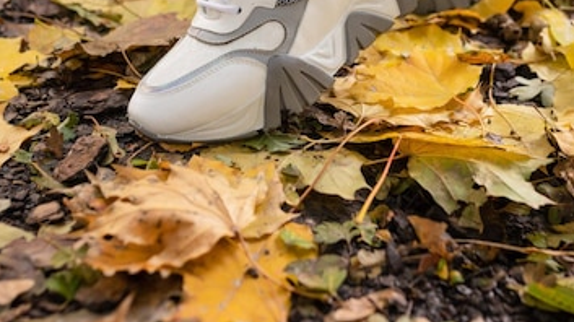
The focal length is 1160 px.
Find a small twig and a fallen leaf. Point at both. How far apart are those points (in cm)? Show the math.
Small twig: at (517, 248), depth ≈ 68.1 cm
Fallen leaf: at (181, 215), depth ≈ 64.6 cm
Gap in the image plane ≈ 19.5 cm
Depth gap = 68.1 − 64.6 = 3.5 cm
Straight-line distance = √(gap in the image plane² + depth gap²) = √(19.5² + 3.5²) = 19.8 cm
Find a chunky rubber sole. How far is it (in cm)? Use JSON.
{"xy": [356, 36], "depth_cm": 81.0}
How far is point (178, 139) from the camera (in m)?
0.752
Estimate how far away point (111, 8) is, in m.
0.953
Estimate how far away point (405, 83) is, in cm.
79.7
